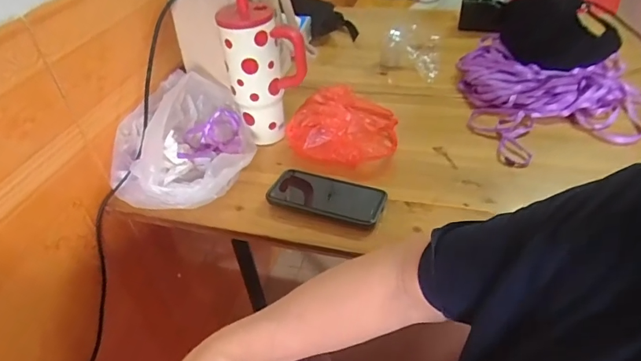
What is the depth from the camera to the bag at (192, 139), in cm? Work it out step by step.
Edge pixels: (113, 146), (256, 146)
Physical span parallel to the image plane ≈ 22.6 cm
Span in pixels = 256 - 113 = 143 px
Focal length ≈ 440 px
Depth = focal length × physical span / span in pixels = 440 × 22.6 / 143 = 69.5 cm
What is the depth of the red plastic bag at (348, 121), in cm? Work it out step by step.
Edge pixels: (286, 127), (396, 127)
Physical span parallel to the image plane ≈ 18.7 cm
Span in pixels = 396 - 286 = 110 px
Depth = focal length × physical span / span in pixels = 440 × 18.7 / 110 = 74.8 cm
